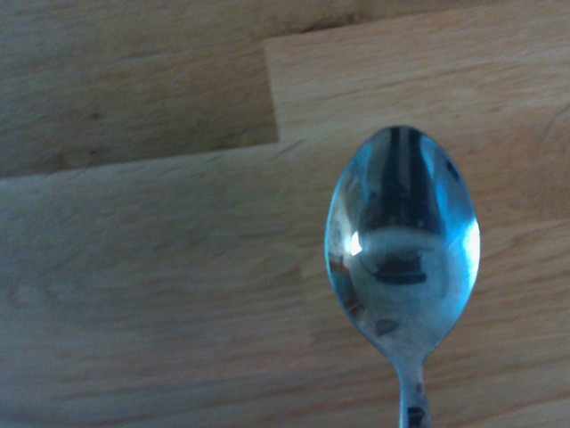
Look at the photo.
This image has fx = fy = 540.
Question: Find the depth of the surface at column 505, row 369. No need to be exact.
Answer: Looks like 21 centimeters.

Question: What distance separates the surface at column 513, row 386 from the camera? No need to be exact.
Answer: 21 centimeters from the camera.

